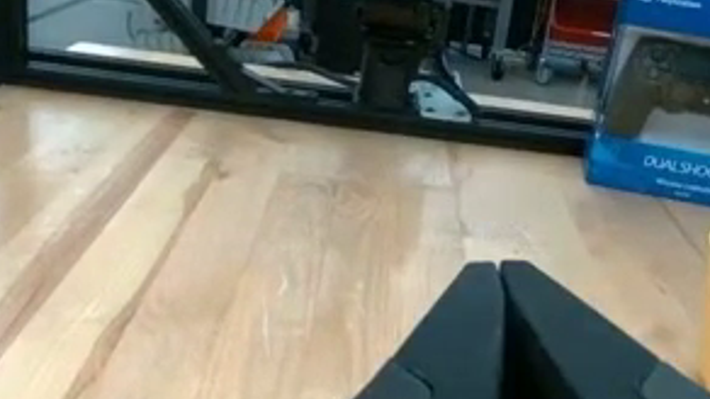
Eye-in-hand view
### How far away does point x=677, y=198 sit from the point where this was shot? (in centimeters) A rough figure will do.
67 cm.

### What is the distance between point x=6, y=244 and point x=392, y=91, measured point to point? (in centimeters) A rough figure will do.
38 cm.

### Check if point x=543, y=13 is closer to camera than point x=176, y=6. Reply YES or NO.
NO.

### quick q: point x=669, y=293 under 90 cm from the cam? Reply YES or NO.
YES.

